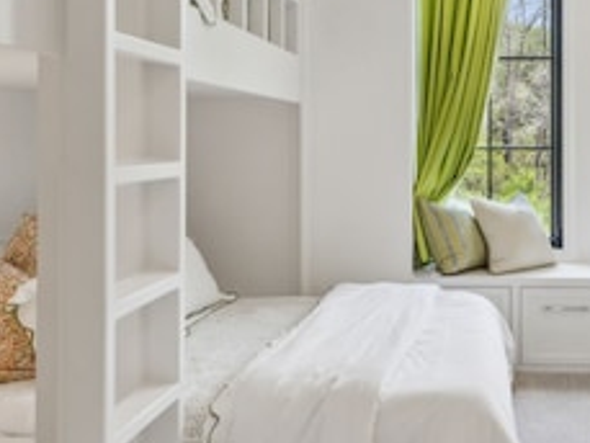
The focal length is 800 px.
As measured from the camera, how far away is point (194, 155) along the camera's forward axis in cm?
415

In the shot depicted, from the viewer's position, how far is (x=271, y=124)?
159 inches

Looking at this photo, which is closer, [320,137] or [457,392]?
[457,392]

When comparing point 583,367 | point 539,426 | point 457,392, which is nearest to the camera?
point 457,392

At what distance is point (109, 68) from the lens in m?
1.59

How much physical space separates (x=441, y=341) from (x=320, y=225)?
5.03 ft

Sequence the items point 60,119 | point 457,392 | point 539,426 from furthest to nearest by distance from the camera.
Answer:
point 539,426 > point 457,392 > point 60,119

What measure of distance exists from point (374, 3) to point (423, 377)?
2.24m

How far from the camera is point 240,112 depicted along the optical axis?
408 centimetres

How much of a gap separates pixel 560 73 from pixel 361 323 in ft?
7.37

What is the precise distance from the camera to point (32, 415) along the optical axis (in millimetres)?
2234

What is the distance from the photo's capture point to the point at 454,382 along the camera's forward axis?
2.13 meters

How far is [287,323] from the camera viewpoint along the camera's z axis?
10.3 ft

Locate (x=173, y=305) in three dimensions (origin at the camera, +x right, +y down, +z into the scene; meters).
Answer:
(-0.26, 0.19, 1.96)

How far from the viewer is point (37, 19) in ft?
5.06

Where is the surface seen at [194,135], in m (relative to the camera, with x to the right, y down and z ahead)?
(-0.47, -0.44, 4.13)

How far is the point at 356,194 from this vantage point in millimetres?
3958

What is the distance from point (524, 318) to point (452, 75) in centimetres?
130

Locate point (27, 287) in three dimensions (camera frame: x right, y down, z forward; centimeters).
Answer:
(-69, 17, 239)

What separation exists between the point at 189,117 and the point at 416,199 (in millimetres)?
1201

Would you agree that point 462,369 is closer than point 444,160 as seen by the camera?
Yes

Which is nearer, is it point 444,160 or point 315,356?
point 315,356

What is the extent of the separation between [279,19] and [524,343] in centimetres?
197
